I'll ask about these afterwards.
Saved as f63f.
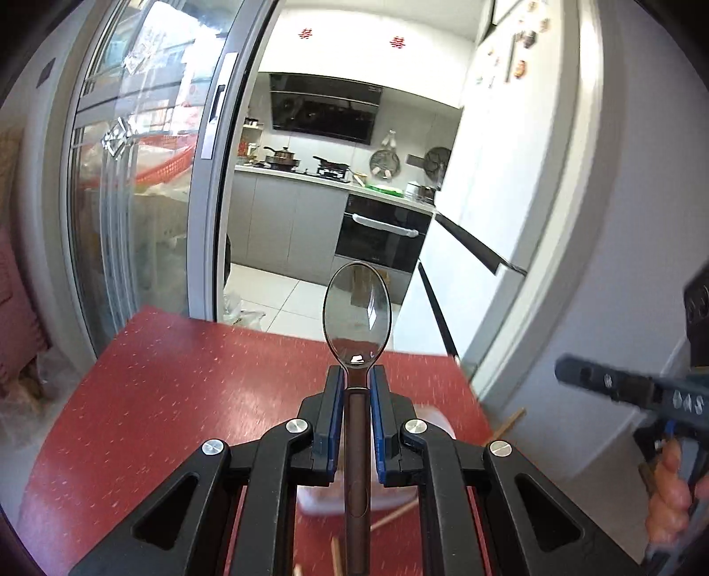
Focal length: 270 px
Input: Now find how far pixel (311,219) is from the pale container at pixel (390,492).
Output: They're about 182.3 cm apart.
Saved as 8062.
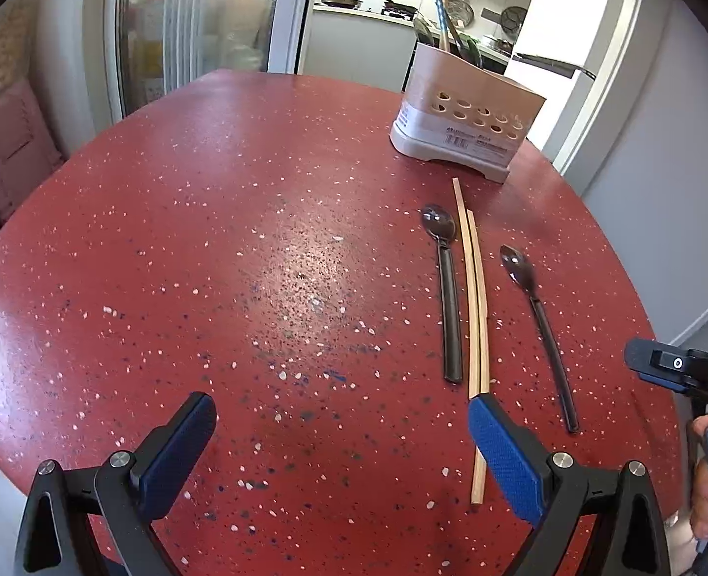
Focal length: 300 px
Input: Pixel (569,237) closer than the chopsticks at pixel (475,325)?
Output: nope
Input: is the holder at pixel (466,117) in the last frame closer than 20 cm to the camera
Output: nope
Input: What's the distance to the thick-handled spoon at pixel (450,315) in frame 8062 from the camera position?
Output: 18.0 cm or so.
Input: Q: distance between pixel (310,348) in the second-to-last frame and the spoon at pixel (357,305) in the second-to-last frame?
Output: ~43.6 cm
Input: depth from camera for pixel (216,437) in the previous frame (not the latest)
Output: I'd estimate 31.0 cm.
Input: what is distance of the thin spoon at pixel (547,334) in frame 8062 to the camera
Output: 18.7 cm or so.
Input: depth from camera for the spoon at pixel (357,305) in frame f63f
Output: I'd estimate 13.1 cm.
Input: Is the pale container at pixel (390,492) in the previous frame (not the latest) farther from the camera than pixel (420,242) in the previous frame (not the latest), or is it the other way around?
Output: Pixel (420,242) in the previous frame (not the latest), it's more distant.
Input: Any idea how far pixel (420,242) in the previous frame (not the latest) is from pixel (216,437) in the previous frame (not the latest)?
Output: Close to 180.3 cm.
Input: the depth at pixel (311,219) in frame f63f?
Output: It's 185.5 cm away.
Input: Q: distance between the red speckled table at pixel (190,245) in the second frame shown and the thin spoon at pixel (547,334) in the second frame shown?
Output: That's roughly 25.4 cm.
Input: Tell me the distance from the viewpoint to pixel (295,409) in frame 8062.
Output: Somewhere near 12.8 cm.
